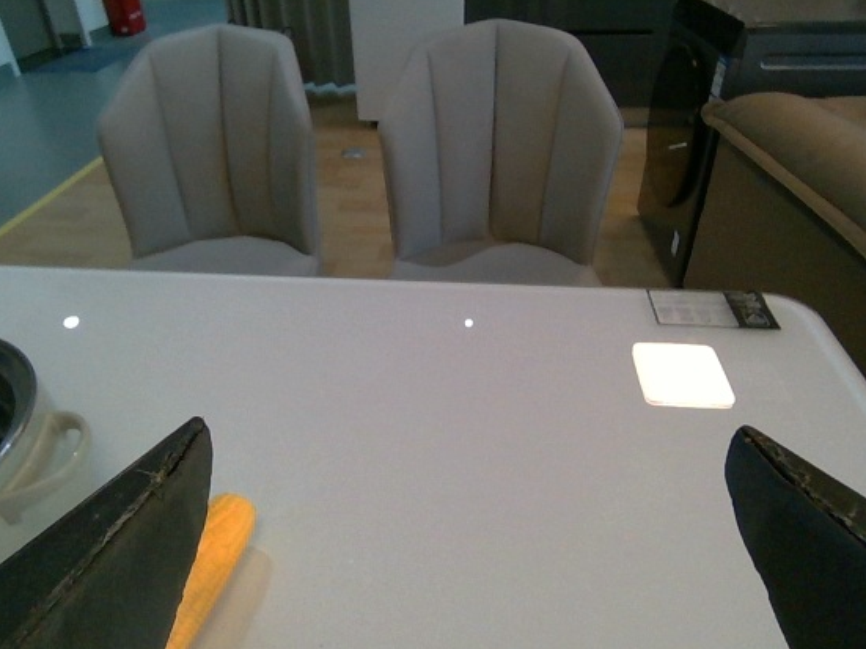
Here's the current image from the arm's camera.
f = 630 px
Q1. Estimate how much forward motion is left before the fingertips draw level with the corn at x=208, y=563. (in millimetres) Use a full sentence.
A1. In the gripper's forward direction, the gap from the tips to the corn at x=208, y=563 measures 201 mm.

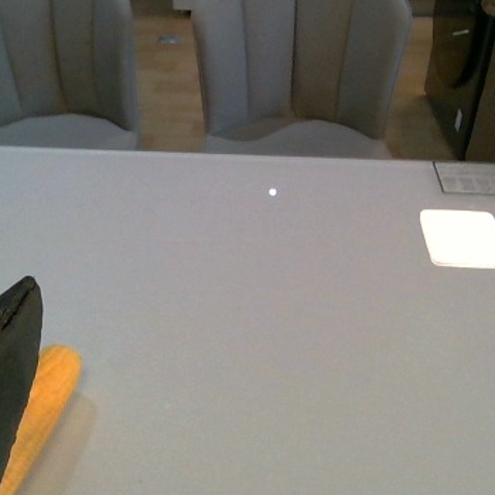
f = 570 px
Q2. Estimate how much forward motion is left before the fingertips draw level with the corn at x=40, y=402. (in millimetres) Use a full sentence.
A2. In the gripper's forward direction, the gap from the tips to the corn at x=40, y=402 measures 206 mm.

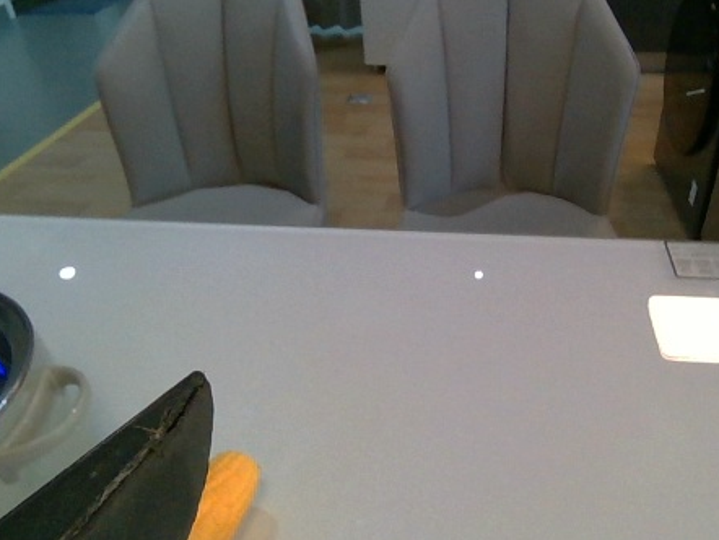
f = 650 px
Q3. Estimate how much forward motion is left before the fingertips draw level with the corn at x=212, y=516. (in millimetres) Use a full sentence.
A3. In the gripper's forward direction, the gap from the tips to the corn at x=212, y=516 measures 203 mm.

